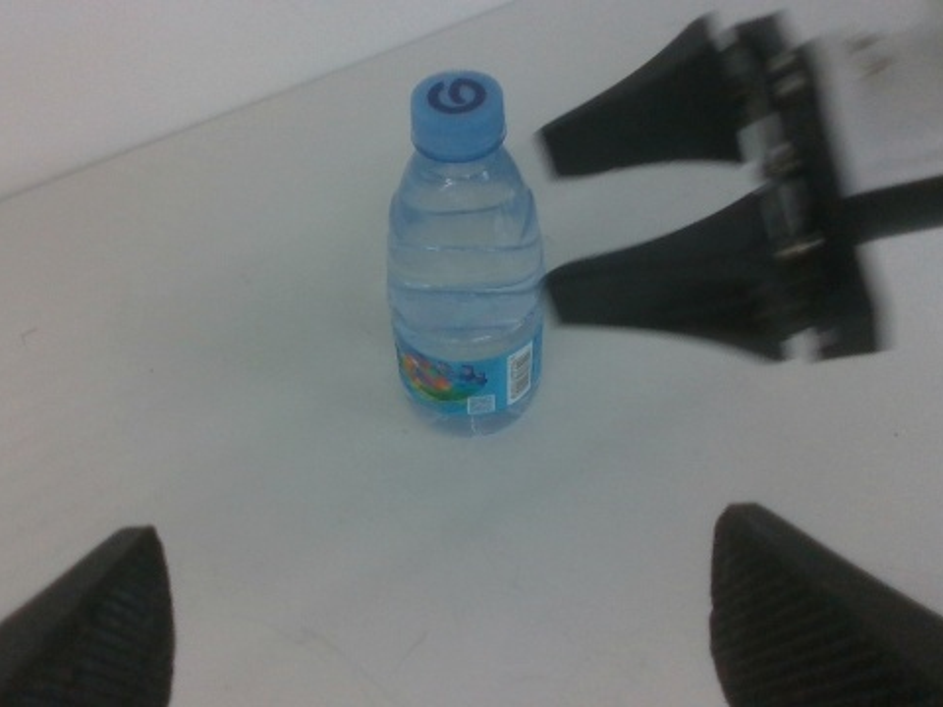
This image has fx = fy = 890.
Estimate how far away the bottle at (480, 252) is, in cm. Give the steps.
True span ~ 5.7 cm
Edges: (389, 252), (541, 252)
Span in pixels = 541 - 389 = 152 px
Depth = focal length * true span / span in pixels = 890 * 5.7 / 152 = 33.4 cm
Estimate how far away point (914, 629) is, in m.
0.08
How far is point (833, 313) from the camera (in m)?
0.24
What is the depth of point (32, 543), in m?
0.38
